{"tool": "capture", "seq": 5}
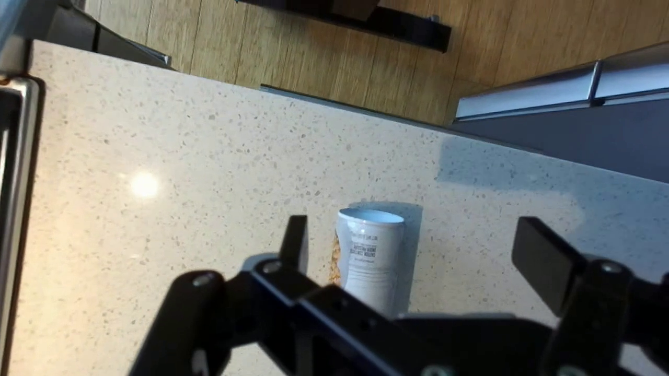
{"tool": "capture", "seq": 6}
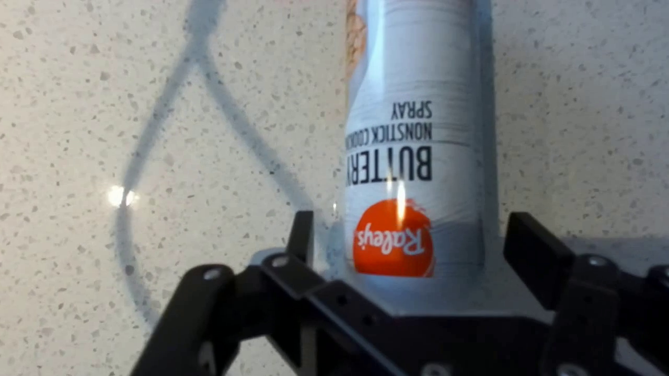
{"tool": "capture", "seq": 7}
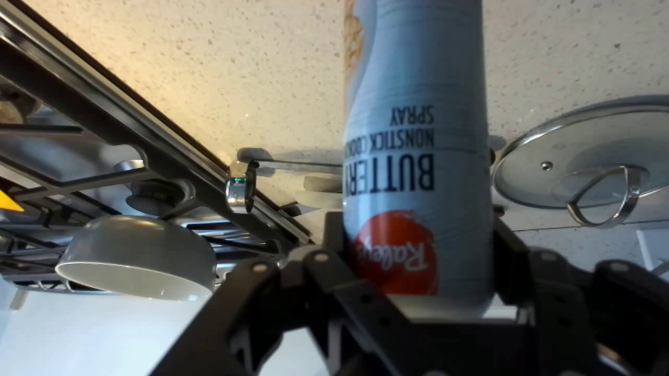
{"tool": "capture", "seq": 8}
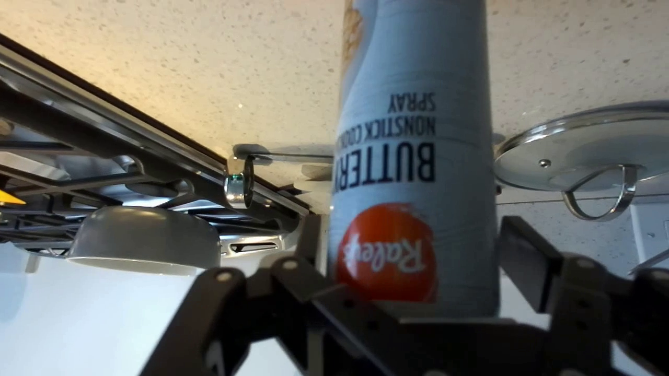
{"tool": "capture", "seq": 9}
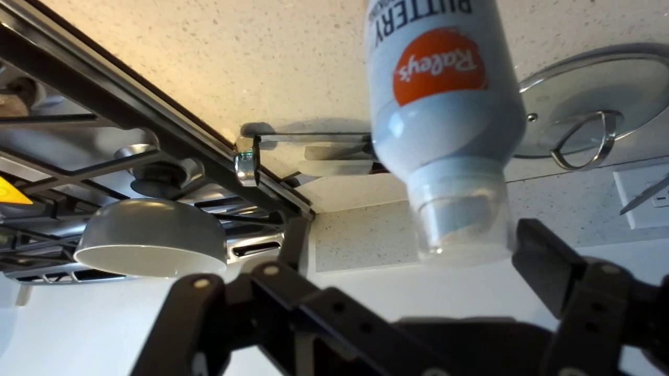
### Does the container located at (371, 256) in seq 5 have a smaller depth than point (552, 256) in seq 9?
Nope

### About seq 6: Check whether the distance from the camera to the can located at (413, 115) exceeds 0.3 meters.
Nope

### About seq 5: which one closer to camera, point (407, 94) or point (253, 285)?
Point (253, 285)

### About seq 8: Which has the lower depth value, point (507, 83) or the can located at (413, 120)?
The can located at (413, 120)

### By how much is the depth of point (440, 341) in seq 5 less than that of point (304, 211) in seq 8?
0.499 meters

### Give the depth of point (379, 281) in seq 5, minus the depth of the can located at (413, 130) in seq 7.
0.177 meters

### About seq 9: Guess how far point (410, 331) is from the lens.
0.089 meters

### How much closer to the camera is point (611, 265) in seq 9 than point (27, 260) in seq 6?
0.058 meters

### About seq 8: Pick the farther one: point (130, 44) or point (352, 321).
Point (130, 44)

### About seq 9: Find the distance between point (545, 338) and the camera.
0.087 meters

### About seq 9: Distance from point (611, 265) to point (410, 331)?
0.072 meters

